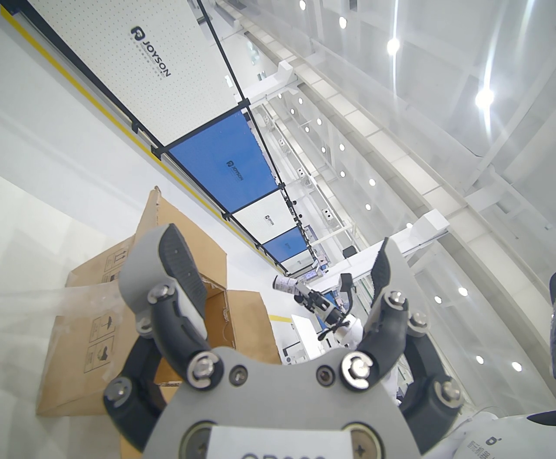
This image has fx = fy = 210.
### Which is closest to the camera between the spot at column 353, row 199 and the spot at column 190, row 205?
spot at column 190, row 205

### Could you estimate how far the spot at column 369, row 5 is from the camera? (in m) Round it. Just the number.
4.6

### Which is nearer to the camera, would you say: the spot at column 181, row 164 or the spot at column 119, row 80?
spot at column 119, row 80

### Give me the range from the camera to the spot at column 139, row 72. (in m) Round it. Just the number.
1.7

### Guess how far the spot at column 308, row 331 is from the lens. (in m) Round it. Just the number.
2.0

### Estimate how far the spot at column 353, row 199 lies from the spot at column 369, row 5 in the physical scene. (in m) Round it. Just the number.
5.6

